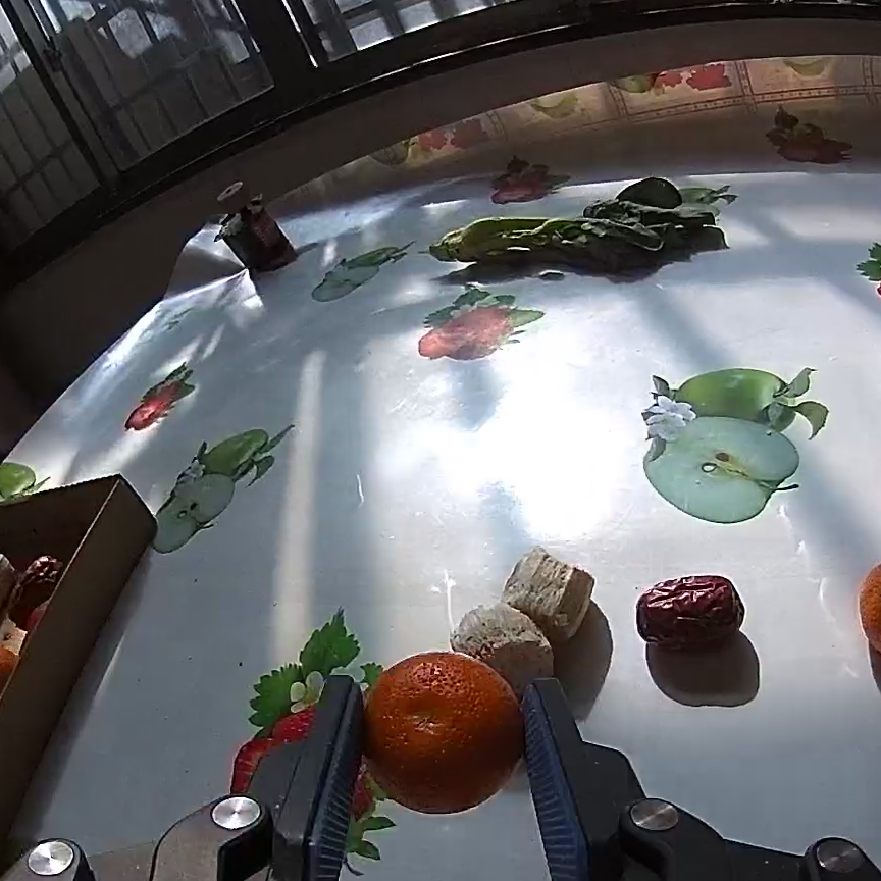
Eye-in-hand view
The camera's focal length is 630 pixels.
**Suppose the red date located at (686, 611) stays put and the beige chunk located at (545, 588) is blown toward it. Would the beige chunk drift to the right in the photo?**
yes

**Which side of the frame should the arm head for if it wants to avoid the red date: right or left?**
left

